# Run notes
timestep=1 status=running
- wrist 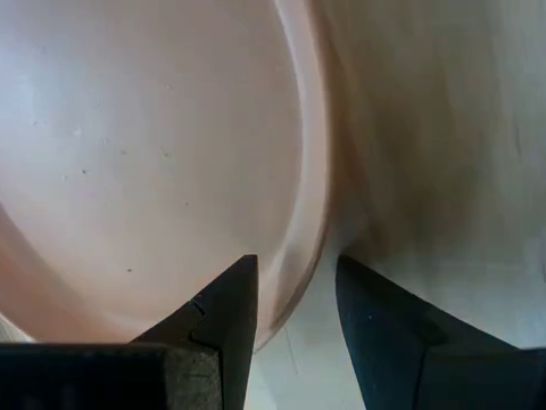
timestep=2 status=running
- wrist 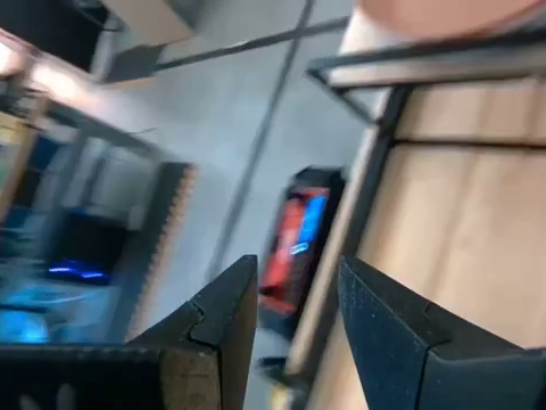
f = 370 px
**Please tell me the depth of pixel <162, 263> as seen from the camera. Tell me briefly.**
Roughly 2375 mm from the viewpoint.

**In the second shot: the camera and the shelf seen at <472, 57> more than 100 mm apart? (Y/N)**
Y.

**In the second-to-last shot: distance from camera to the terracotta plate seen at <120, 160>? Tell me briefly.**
Roughly 121 mm.

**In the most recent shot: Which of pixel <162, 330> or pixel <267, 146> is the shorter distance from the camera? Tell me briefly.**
It looks like pixel <162, 330> is nearer.

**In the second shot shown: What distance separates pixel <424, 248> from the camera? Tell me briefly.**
Its depth is about 388 mm.

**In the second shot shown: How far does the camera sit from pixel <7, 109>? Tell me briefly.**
Maybe 2498 mm.

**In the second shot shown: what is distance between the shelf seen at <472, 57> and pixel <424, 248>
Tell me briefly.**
I'd say 199 mm.

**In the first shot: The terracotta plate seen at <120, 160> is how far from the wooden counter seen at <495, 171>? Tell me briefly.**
It's about 108 mm.

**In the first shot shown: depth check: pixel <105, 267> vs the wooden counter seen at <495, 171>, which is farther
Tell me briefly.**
My answer is pixel <105, 267>.

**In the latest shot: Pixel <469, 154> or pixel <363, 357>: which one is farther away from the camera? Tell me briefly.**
I think pixel <469, 154>.

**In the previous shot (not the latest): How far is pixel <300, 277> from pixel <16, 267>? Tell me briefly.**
I'd say 137 mm.

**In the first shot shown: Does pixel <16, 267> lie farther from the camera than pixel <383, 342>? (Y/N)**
Y.

